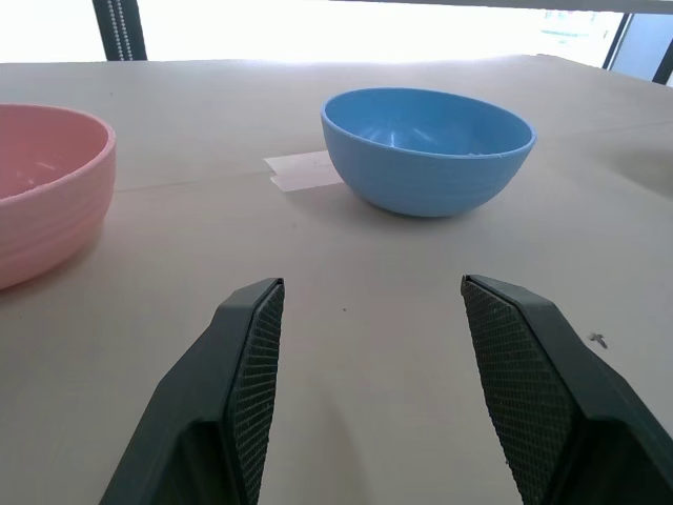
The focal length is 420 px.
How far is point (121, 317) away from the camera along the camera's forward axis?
0.19 metres

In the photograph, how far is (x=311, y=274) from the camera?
226mm

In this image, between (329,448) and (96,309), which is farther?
(96,309)

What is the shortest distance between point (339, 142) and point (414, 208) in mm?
59

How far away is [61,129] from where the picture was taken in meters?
0.23

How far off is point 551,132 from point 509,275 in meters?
0.32

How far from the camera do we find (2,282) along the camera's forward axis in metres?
0.17

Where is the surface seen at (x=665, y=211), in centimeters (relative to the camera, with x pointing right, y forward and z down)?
(24.9, 31.0, -3.3)

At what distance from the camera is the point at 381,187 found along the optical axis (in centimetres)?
24.1

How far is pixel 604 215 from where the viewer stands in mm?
301

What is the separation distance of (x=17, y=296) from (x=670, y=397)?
0.29 metres

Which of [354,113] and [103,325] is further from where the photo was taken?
[354,113]

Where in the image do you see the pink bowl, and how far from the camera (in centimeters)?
(47, 185), 16.2 centimeters

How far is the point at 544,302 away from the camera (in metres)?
0.08

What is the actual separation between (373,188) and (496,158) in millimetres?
70

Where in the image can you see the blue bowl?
(427,152)

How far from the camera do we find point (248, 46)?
2.881ft

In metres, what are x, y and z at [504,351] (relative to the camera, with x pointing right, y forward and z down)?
(0.033, 0.080, 0.019)

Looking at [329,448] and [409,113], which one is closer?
[329,448]
